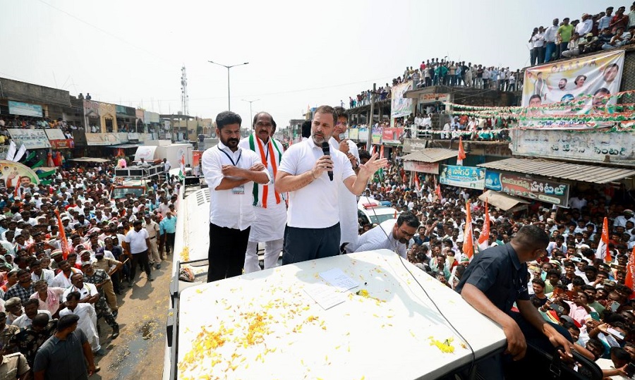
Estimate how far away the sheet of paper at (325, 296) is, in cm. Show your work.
Opposite edges: (305, 285), (342, 303)
Actual size ≈ 29.7 cm
Apparent size = √((342 − 305)² + (303 − 285)²) = 41 px
Focal length ≈ 310 px
Depth = focal length × actual size / apparent size = 310 × 29.7 / 41 = 224.6 cm
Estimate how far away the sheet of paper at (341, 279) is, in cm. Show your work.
Opposite edges: (318, 273), (358, 285)
Actual size ≈ 33.5 cm
Apparent size = √((358 − 318)² + (285 − 273)²) = 42 px
Depth = focal length × actual size / apparent size = 310 × 33.5 / 42 = 247.3 cm
